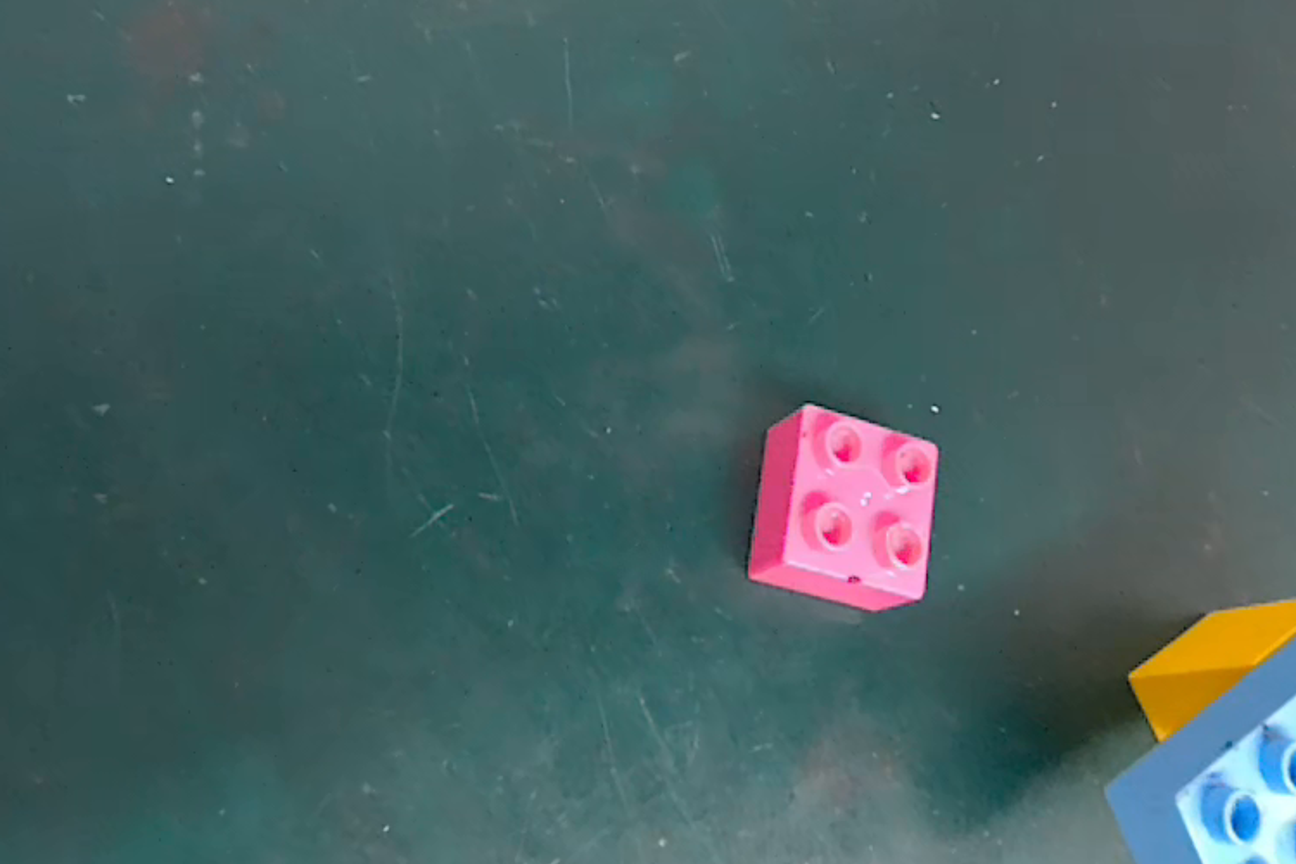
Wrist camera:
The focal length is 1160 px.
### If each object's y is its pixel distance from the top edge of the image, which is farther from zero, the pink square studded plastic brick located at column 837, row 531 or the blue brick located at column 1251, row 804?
the blue brick

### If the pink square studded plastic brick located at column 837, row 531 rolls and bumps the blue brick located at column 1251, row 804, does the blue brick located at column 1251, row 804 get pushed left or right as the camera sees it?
right

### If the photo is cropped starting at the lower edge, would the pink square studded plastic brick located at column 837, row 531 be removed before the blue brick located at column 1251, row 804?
no

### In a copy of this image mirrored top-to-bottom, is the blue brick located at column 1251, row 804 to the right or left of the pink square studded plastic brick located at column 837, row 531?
right

